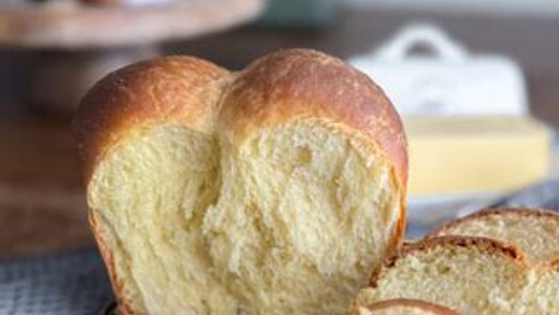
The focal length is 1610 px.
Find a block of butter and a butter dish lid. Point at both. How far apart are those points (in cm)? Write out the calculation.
Block of butter: pixel (475, 153), depth ≈ 74.9 cm
Butter dish lid: pixel (443, 75), depth ≈ 82.2 cm
Difference in the image plane ≈ 5.0 cm
Depth difference = 82.2 - 74.9 = 7.3 cm
Total distance = sqrt(difference in the image plane^2 + depth difference^2) = sqrt(5.0^2 + 7.3^2) = 8.8 cm
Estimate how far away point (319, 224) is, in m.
0.557
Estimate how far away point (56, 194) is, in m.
0.797
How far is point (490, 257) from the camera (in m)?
0.522
